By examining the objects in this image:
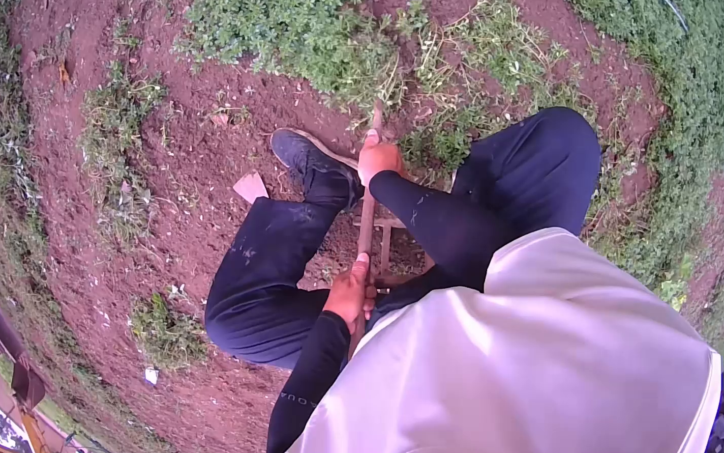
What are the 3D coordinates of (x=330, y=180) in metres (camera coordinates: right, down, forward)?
(-0.066, -0.099, 0.663)

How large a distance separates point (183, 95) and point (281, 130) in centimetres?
31.8

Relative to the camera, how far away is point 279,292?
20.47 inches

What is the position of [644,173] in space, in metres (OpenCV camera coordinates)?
(0.981, -0.185, 0.734)

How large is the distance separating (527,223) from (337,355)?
312 millimetres

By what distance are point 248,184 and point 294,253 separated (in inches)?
12.78

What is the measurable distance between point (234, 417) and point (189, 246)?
1435mm

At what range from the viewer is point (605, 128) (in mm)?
667

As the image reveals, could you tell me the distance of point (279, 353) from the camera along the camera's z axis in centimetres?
52.2

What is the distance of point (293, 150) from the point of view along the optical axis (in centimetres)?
67.7

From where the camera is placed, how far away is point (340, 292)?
0.476m

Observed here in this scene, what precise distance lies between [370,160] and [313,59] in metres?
0.262

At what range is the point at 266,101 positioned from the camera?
2.260 ft

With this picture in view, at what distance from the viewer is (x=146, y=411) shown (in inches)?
82.93

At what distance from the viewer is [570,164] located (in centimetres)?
31.6

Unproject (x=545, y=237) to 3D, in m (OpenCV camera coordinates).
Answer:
(0.171, 0.010, 0.254)

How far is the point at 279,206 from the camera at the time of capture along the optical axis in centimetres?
64.1

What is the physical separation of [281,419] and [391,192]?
0.375 meters
